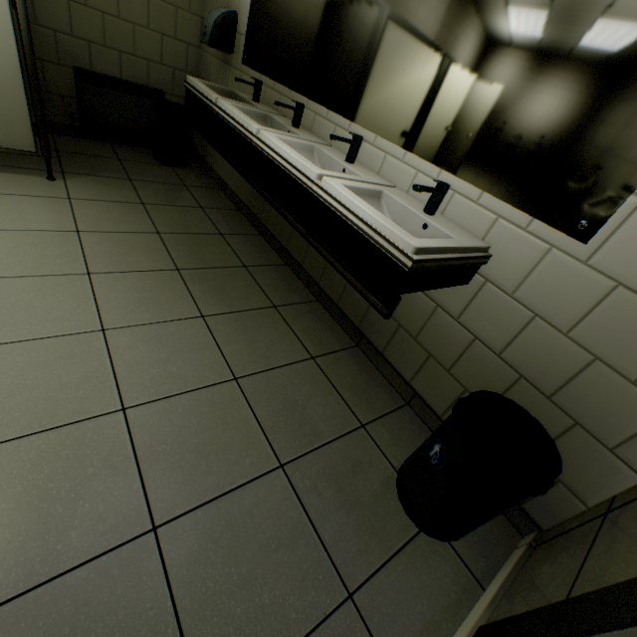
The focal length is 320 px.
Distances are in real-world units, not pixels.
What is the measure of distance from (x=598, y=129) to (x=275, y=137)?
1.38 metres

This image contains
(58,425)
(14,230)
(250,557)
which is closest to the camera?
(250,557)

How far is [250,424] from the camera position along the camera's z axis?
4.84ft

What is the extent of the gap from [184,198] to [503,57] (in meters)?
2.70

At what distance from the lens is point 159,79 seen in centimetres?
341

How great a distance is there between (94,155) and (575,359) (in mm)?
4139

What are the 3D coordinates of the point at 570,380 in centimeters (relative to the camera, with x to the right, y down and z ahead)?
(100, 25, 127)

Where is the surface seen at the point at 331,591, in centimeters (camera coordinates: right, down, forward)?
(5, 94, 109)

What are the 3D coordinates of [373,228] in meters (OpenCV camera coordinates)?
(0.21, -0.34, 1.20)

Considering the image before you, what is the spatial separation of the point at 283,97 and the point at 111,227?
1.62 m

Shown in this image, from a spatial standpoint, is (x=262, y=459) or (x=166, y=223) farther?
(x=166, y=223)

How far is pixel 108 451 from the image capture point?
1.20 meters

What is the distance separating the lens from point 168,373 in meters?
1.54

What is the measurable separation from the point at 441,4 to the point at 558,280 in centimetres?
135

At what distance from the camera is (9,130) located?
7.34 feet

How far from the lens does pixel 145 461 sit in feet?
4.00

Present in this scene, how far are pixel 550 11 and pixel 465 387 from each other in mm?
1542

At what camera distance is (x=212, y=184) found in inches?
140

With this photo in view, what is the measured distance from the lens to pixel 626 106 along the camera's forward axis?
104 cm

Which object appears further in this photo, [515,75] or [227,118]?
[227,118]

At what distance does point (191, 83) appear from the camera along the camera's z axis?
2.37 metres

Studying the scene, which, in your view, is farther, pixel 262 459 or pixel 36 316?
pixel 36 316

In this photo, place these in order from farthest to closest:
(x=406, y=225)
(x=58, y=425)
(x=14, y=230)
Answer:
(x=14, y=230), (x=406, y=225), (x=58, y=425)
